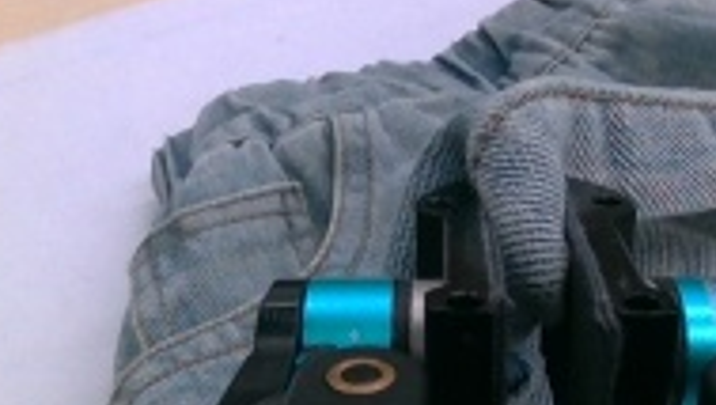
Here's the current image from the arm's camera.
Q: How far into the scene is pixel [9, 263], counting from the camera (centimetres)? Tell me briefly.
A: Its depth is about 24.8 centimetres.
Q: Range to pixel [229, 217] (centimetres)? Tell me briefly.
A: Maybe 22.4 centimetres.
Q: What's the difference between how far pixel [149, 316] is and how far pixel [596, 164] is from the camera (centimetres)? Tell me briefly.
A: 5.3 centimetres behind.
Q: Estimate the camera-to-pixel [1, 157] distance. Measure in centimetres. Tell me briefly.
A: Maybe 28.1 centimetres.
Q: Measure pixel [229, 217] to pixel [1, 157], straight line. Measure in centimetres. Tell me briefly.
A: Roughly 10.1 centimetres in a straight line.
